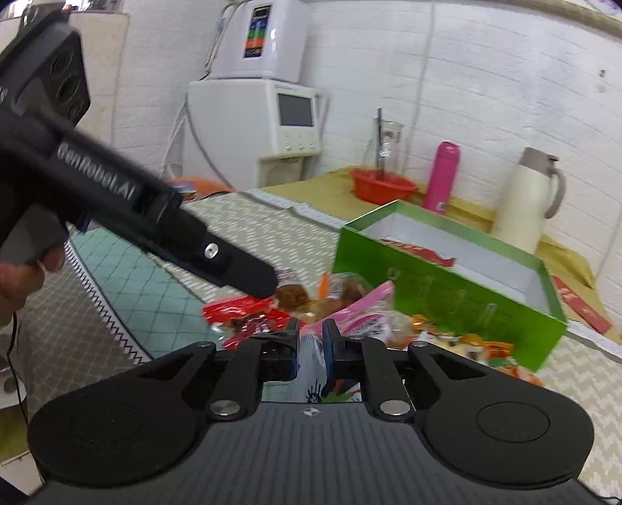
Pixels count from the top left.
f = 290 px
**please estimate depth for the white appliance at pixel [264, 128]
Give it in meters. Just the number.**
0.721

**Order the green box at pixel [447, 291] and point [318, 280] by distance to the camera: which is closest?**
green box at pixel [447, 291]

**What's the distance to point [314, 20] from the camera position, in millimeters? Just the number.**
759

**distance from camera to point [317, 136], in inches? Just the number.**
34.2

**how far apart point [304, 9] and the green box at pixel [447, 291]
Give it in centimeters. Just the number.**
88.7

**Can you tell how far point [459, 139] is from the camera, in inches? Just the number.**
26.3

